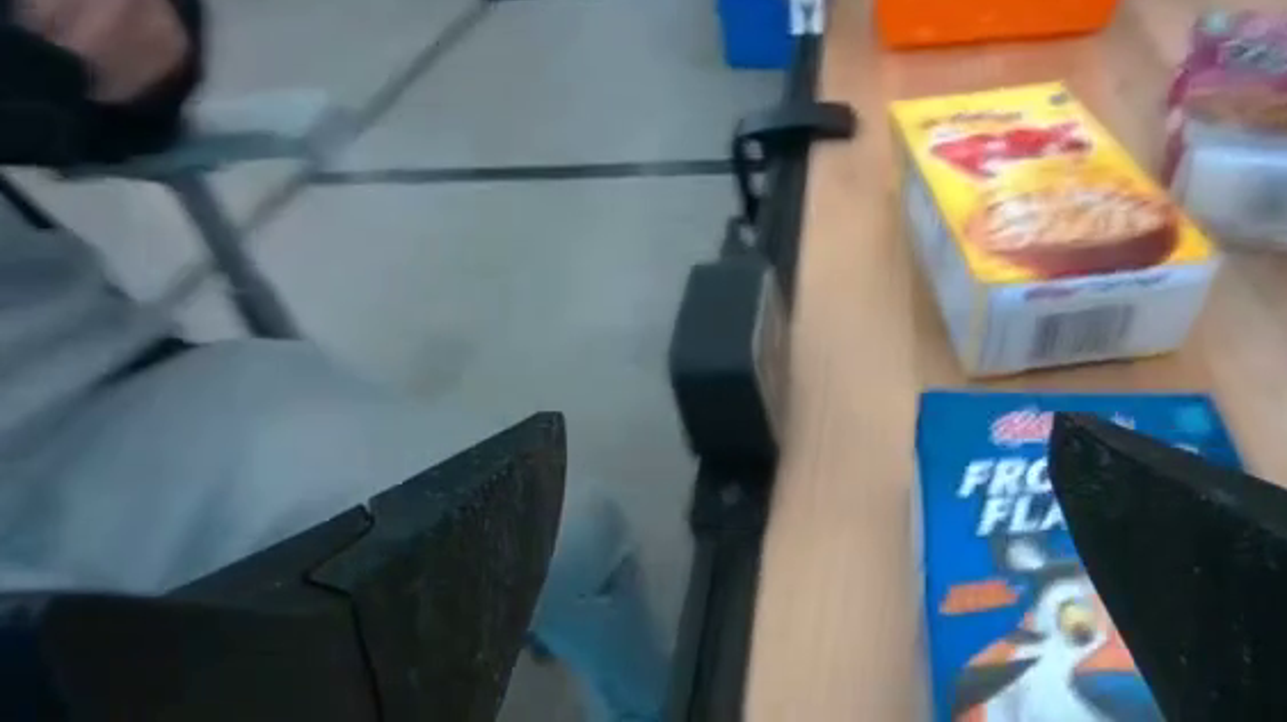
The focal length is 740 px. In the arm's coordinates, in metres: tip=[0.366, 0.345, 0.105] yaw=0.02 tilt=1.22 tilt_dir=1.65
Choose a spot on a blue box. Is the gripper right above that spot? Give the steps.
Blue box: at (1075, 540)
Spot straight below the gripper: (849, 701)
Error right in the picture: about 0.035 m
Error up in the picture: about -0.015 m, after correcting for the viewing angle (in raw pixels, the point is above the landing spot)
Picture right, in the arm's axes = (cos(yaw), sin(yaw)) = (cos(0.02), sin(0.02)) = (1.000, 0.020)
Picture up, in the arm's axes = (-sin(yaw), cos(yaw)) = (-0.020, 1.000)
Move = error right * picture right + error up * picture up = 0.035 * (1.000, 0.020) + (-0.015) * (-0.020, 1.000) = (0.035, -0.014) m
New position = tip + move = (0.366, 0.345) + (0.035, -0.014) = (0.401, 0.331) m
Distance to move = sqrt(0.035^2 + (-0.014)^2) = 0.038 m
Lined up (within 0.02 m)? 0.038 >= 0.02, so no
